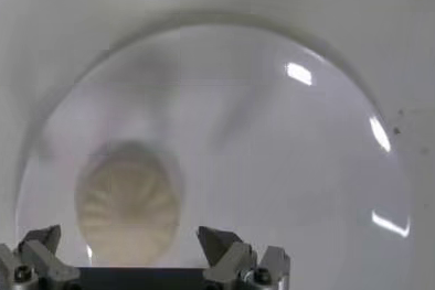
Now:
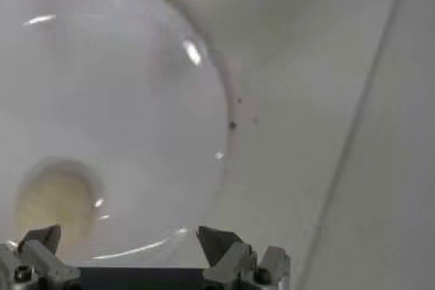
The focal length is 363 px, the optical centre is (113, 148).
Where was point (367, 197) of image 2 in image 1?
out of view
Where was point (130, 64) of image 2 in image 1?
[254, 130]
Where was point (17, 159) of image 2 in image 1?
hidden
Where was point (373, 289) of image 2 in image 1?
out of view
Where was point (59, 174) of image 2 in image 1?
hidden
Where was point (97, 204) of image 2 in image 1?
out of view
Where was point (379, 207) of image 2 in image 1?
out of view
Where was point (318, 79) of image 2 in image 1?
out of view
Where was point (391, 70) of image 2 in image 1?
out of view
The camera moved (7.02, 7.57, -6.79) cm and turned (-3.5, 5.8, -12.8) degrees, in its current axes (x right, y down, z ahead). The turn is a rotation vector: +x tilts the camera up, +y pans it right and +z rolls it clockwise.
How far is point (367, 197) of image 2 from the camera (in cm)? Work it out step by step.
Match in image 1: out of view, so can't triangulate
Depth ≈ 41.6 cm
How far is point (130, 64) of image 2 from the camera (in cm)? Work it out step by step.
Match in image 1: (254, 130)
Lens distortion: small
With the camera's turn undone = (254, 130) rotated by (3.5, -5.8, 12.8) degrees = (217, 136)
Shift in x = 217 - 130 = 87 px
Pixels from centre = 217 - 113 = 104 px
Depth = (focal length * move right - pixels from centre * move ahead) / shift = (363 * 7.02 - 104 * (-6.79)) / 87 = (2548.26 - (-706.16)) / 87 = 3254.42 / 87 = 37.4 cm
